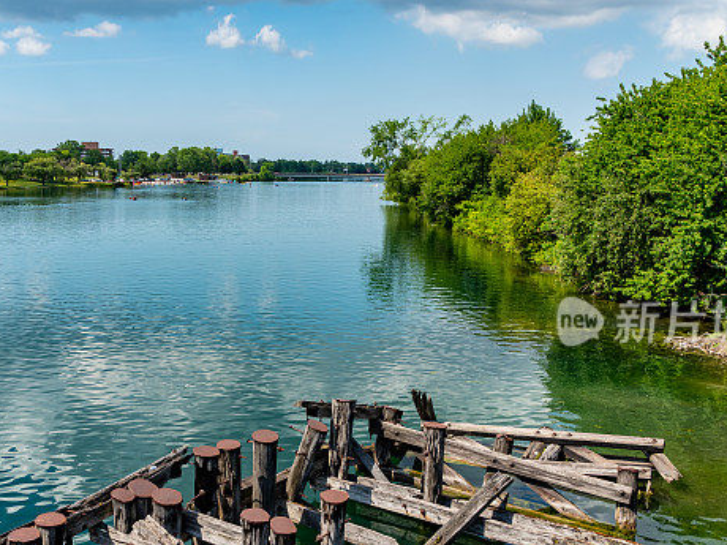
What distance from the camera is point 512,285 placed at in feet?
174

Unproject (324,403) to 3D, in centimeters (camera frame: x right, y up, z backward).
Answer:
(-100, -332, -1739)

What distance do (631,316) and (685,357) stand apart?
8.27 m

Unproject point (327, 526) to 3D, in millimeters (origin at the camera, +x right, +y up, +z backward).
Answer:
(-639, -4519, -12083)

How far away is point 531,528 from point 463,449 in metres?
2.81

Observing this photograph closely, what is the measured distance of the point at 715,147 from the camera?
119ft

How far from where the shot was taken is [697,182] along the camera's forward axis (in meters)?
37.0

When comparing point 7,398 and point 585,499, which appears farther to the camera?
point 7,398

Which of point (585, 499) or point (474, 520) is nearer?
point (474, 520)

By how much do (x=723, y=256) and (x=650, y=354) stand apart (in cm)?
630

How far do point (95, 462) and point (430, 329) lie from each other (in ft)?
72.5

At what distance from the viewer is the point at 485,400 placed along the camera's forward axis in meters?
25.9

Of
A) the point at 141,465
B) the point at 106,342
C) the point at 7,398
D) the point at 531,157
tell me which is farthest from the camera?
the point at 531,157

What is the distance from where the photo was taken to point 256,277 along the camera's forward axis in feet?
176

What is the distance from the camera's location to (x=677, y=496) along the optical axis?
18969 mm

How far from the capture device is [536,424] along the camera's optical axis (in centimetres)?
2365

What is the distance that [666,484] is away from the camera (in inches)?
773

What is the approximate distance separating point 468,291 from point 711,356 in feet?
60.5

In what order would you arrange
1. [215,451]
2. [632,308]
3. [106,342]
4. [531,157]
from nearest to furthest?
1. [215,451]
2. [106,342]
3. [632,308]
4. [531,157]

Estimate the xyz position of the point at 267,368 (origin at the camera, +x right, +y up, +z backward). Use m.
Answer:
(-3.97, -4.00, -28.25)

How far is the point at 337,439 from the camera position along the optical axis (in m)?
16.3

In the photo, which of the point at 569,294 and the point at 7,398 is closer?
the point at 7,398

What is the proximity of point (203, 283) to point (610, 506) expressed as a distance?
3660 centimetres
